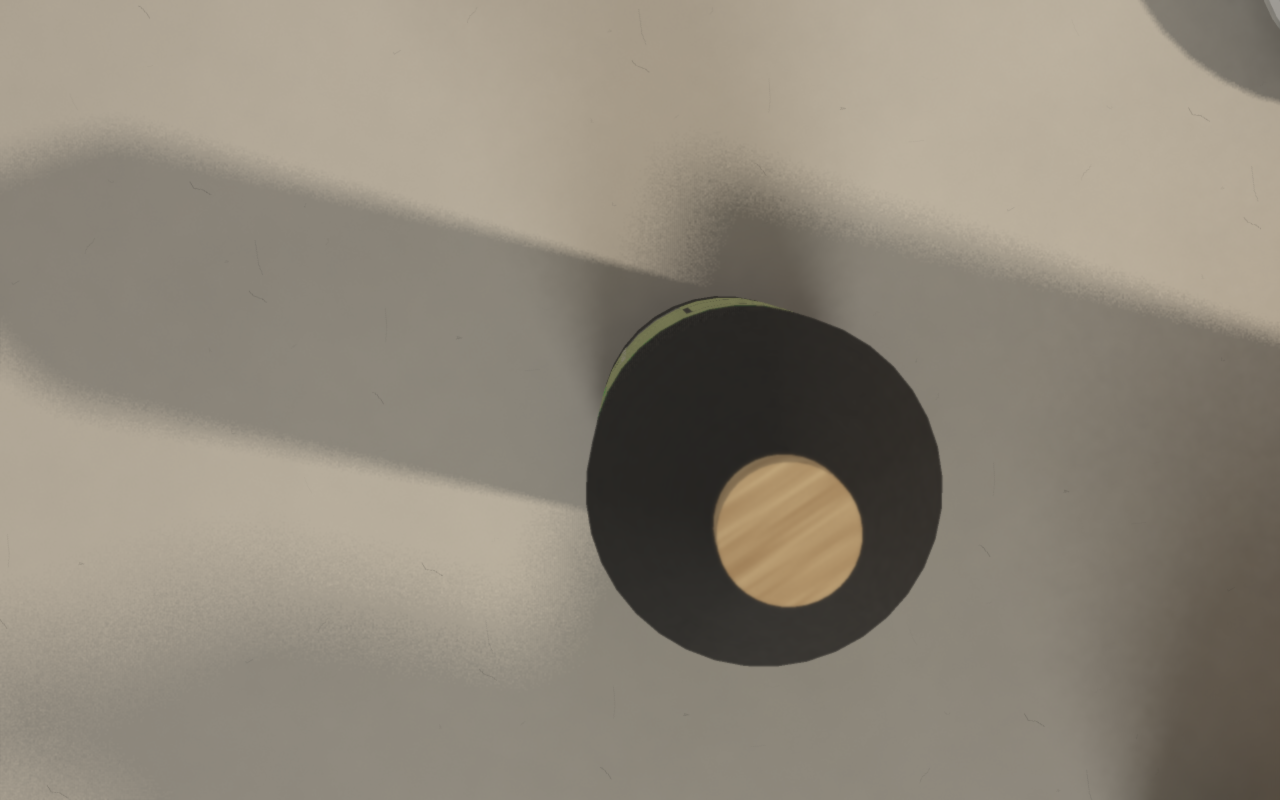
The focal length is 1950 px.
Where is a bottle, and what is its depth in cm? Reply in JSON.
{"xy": [760, 482], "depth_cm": 40.1}
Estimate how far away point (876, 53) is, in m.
0.703
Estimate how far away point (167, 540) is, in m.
0.715
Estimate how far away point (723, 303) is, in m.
0.590
